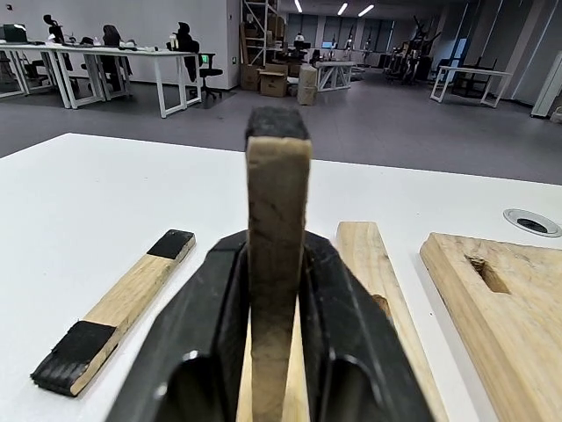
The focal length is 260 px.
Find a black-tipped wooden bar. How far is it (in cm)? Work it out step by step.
Location: (278, 194)
Edges: (248, 264), (301, 264)
Size in pixels = 301 − 248 = 53 px
Actual size ≈ 1.3 cm
Distance = focal length × actual size ÷ size in pixels = 260 × 1.3 ÷ 53 = 6.4 cm
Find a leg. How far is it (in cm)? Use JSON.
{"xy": [364, 255], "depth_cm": 21.2}
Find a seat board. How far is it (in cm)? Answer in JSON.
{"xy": [500, 308], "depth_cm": 16.9}
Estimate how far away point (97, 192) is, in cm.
31.1
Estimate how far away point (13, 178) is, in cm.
32.4
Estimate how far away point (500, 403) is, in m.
0.14
